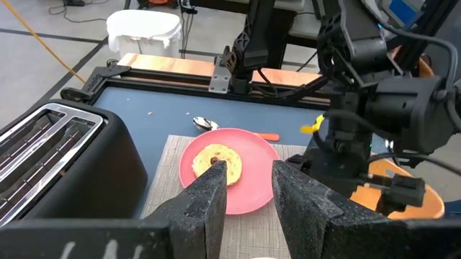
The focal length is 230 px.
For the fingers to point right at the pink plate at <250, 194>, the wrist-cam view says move down.
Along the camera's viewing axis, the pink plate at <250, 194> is 43.9 cm out.
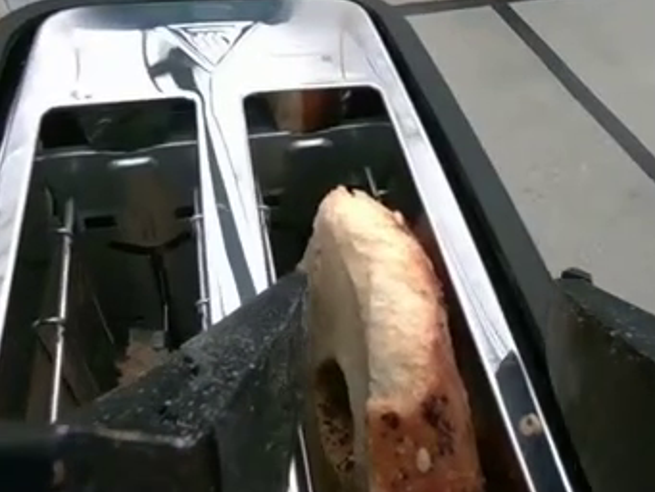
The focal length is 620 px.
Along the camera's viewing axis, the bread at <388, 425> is 8.9 cm out.
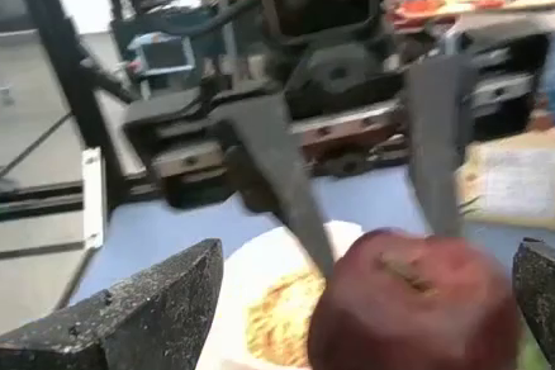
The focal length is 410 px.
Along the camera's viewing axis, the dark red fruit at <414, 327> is 9.3 cm out.
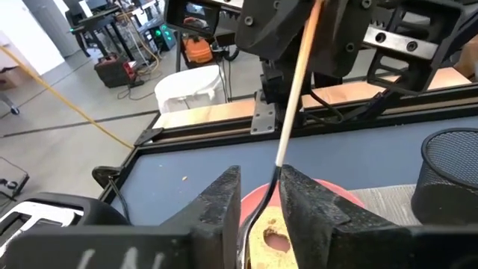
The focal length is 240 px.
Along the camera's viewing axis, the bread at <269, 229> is 32.5 cm out.
